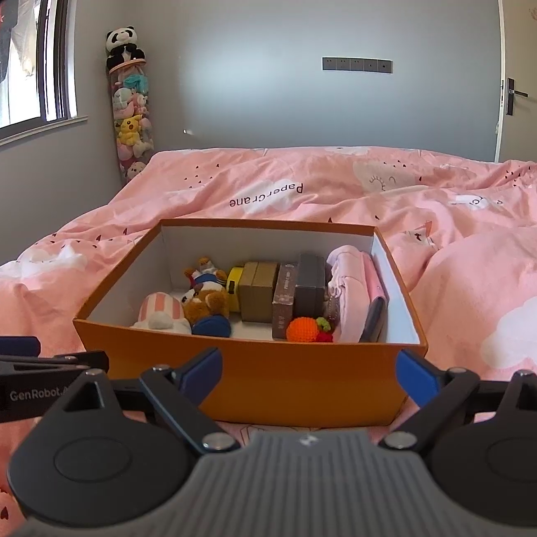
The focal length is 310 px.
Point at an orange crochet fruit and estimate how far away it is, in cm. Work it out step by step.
Location: (302, 331)
Opposite edges: (286, 330), (319, 330)
Apparent size = 319 - 286 = 33 px
Real size ≈ 3.8 cm
Distance = focal length * real size / apparent size = 310 * 3.8 / 33 = 35.7 cm
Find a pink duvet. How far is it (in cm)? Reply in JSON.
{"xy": [513, 267], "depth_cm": 34.5}
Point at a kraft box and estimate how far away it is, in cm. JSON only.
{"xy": [272, 383], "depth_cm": 23.6}
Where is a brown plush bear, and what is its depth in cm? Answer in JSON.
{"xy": [208, 302], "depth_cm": 33.6}
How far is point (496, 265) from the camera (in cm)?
35.1
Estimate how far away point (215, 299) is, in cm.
34.1
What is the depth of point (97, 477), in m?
0.04
